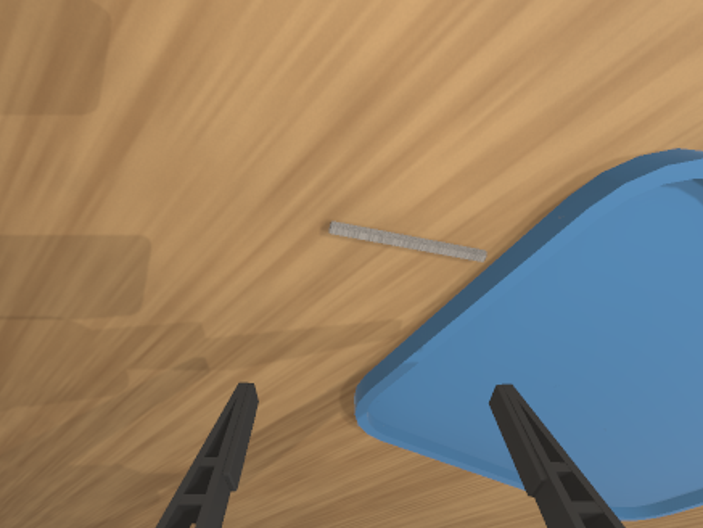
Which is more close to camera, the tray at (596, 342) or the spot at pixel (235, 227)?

the spot at pixel (235, 227)

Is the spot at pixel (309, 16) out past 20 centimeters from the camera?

no

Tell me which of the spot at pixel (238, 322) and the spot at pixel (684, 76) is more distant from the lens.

the spot at pixel (238, 322)

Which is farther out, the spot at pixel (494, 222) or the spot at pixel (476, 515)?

the spot at pixel (476, 515)

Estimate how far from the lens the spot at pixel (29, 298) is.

~13.2 centimeters

